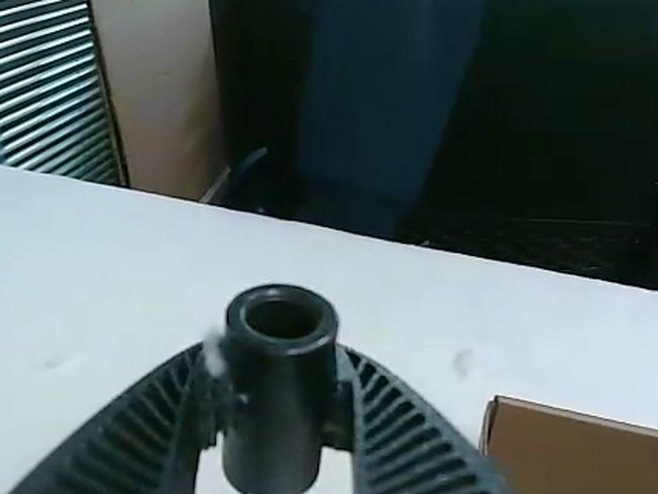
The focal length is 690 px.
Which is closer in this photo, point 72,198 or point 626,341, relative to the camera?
point 626,341

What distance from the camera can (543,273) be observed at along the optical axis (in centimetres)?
49.4

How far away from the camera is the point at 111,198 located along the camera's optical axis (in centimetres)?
57.1

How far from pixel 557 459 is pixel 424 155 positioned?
0.285 meters

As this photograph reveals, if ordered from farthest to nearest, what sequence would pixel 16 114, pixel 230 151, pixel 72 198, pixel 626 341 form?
pixel 230 151 → pixel 16 114 → pixel 72 198 → pixel 626 341

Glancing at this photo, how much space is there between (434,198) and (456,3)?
0.214 m

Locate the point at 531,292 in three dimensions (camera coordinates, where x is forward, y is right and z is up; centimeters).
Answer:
(47.2, 13.6, -3.1)

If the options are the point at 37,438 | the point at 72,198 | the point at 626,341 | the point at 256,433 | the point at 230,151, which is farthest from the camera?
the point at 230,151

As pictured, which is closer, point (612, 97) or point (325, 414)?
point (325, 414)

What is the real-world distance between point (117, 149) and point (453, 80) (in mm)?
795

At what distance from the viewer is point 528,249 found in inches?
28.25

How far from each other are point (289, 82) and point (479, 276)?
0.802 feet

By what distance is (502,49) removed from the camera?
0.534 meters

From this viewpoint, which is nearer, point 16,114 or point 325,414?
point 325,414

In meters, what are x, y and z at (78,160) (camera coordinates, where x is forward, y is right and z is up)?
(1.142, -0.418, 0.145)

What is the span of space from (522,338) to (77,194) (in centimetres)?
37.4

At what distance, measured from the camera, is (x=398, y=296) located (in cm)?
46.0

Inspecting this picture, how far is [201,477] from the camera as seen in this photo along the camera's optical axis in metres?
0.313

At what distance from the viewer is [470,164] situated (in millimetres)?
628

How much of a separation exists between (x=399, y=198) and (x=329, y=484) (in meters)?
0.266

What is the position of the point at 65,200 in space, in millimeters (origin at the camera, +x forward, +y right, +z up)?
(564, -218, 39)

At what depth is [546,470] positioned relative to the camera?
0.294 metres

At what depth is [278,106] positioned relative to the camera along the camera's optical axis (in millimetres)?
633
